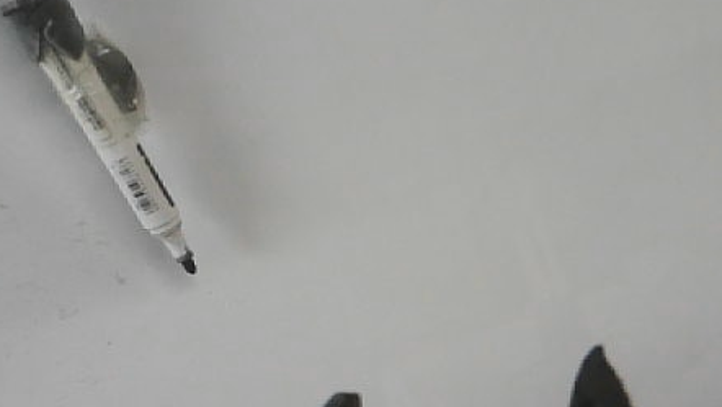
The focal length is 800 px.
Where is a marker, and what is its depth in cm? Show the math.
Pixel: (93, 80)
Edge pixels: (74, 116), (135, 76)
Apparent size = √((135 − 74)² + (116 − 76)²) = 73 px
Physical size ≈ 2.7 cm
Distance = focal length × physical size / apparent size = 800 × 2.7 / 73 = 29.6 cm
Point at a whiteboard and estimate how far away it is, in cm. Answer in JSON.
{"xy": [464, 147], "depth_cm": 36.1}
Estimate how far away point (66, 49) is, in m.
0.28
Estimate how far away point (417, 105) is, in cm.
34.6
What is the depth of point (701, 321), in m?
0.44
